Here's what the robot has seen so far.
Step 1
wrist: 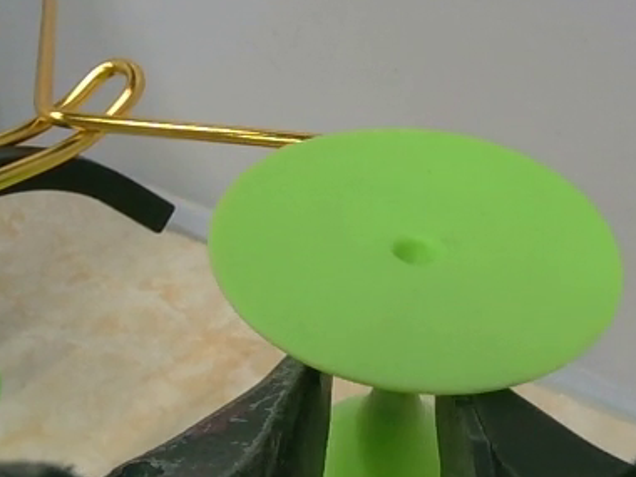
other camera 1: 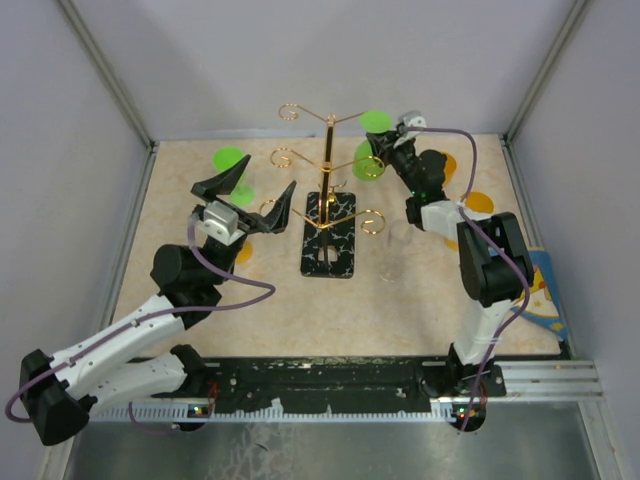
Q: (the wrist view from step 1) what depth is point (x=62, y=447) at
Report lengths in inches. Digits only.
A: 17.2
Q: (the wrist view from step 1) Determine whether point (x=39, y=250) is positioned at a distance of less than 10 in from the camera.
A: No
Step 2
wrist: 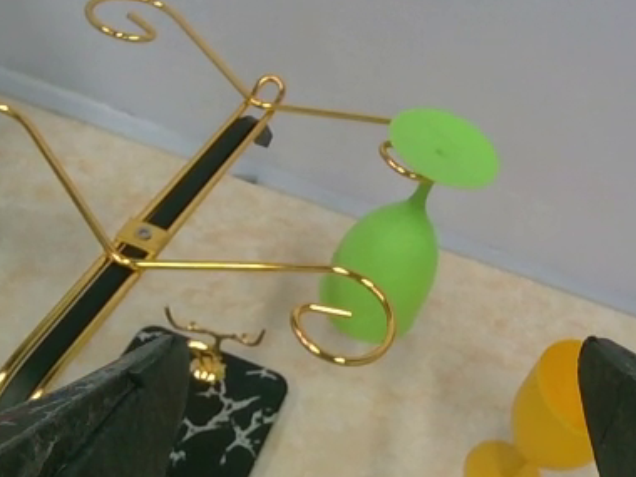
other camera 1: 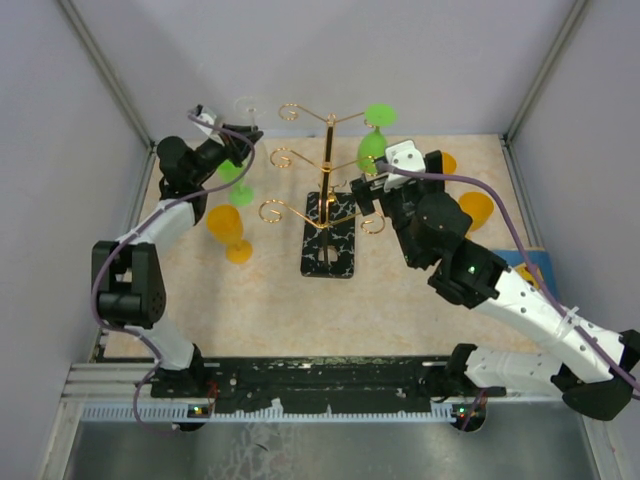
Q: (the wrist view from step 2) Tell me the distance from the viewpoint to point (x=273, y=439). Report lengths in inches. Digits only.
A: 22.1
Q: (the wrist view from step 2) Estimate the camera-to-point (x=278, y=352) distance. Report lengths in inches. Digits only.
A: 24.5
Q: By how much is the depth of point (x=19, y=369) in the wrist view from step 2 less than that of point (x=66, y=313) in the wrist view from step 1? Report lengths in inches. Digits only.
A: 11.0
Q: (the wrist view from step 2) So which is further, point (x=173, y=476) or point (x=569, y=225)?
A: point (x=569, y=225)
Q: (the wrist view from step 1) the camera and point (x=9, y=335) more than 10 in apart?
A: Yes
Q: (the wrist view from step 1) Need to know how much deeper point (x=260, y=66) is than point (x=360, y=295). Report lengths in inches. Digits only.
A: 15.7
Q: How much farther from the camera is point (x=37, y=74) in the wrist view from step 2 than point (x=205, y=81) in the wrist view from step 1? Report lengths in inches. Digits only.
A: 10.1
